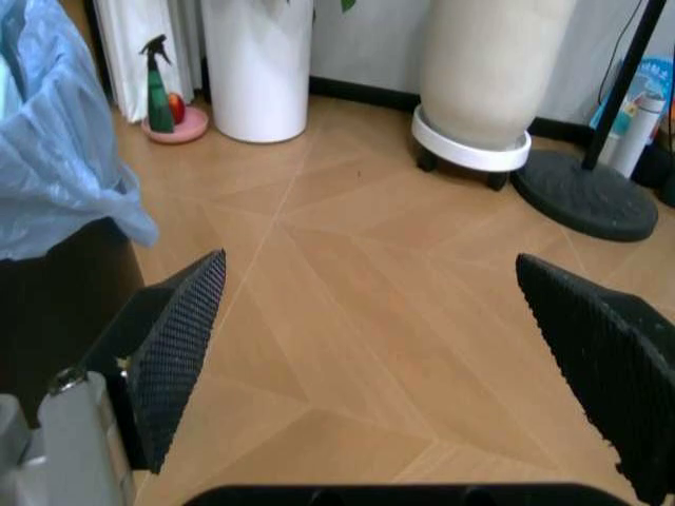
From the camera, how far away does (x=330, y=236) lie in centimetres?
86.8

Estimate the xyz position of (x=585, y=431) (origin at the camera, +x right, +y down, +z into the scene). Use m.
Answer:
(0.426, 0.227, 0.572)

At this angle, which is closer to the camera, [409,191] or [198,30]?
[409,191]

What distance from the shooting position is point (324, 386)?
1.926ft

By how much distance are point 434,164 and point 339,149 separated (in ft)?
1.085

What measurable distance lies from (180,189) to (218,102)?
12.83 inches

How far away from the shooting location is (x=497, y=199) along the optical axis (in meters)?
1.074

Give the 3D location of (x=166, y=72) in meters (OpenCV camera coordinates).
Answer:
(-0.560, -0.452, 1.121)

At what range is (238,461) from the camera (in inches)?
19.43

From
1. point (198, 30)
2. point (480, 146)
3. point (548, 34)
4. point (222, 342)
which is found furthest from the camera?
point (198, 30)

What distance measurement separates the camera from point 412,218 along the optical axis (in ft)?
3.137

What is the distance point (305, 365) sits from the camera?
0.611m

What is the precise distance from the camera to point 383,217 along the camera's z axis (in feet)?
3.111

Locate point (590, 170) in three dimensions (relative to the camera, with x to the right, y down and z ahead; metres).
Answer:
(0.827, -0.203, 1.095)

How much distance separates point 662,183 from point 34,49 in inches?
64.63

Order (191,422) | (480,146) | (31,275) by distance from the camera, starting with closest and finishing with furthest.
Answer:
1. (31,275)
2. (191,422)
3. (480,146)

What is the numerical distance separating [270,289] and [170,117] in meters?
0.699

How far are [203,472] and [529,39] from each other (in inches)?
41.05

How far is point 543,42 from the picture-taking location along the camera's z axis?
90.3cm

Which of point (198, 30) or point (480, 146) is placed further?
point (198, 30)

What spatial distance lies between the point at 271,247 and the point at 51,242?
58.2 cm

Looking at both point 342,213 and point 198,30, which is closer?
point 342,213

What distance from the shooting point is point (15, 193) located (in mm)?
213
